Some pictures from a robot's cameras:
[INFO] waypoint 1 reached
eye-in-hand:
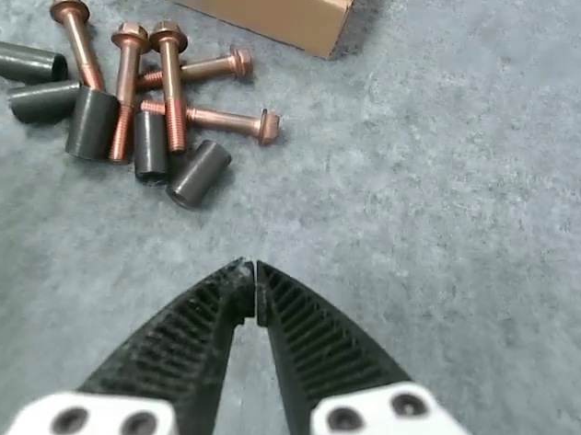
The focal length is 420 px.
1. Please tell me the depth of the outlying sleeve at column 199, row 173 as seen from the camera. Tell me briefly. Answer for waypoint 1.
That's 202 millimetres.
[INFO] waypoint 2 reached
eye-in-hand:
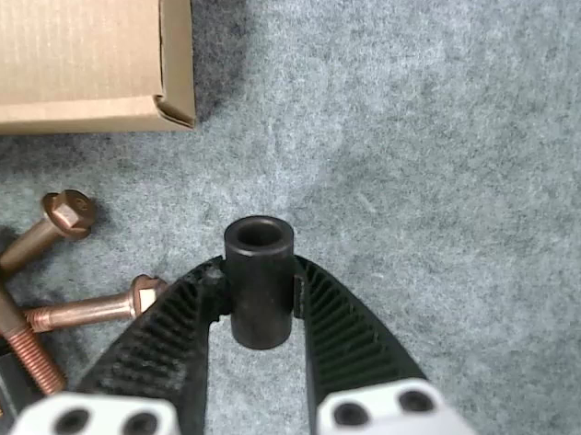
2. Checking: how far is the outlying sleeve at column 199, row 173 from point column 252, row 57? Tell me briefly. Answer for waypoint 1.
Best guess: 84 millimetres.
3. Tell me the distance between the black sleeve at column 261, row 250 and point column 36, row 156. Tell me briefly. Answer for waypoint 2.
105 millimetres or so.
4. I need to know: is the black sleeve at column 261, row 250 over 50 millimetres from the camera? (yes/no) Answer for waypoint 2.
yes
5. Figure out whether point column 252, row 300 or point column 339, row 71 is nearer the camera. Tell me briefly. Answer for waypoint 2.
The closer one is point column 252, row 300.
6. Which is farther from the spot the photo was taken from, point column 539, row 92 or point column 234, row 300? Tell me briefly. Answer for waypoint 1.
Point column 539, row 92 lies farther out.
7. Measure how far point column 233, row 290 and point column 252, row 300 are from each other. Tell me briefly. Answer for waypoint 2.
Close to 6 millimetres.
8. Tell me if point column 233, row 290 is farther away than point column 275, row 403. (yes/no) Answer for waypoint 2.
no
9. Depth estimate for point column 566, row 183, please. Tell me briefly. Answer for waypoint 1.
It's about 248 millimetres away.
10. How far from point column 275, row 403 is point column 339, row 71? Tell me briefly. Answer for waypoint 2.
129 millimetres or so.
